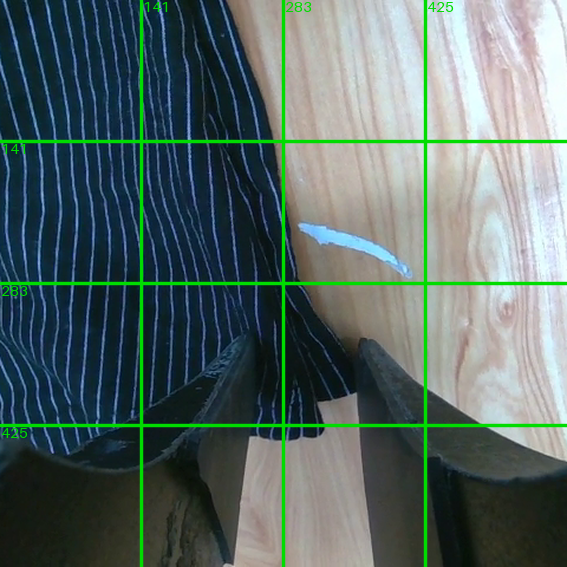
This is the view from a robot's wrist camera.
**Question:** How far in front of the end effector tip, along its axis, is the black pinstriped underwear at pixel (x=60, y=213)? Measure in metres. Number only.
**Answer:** 0.033

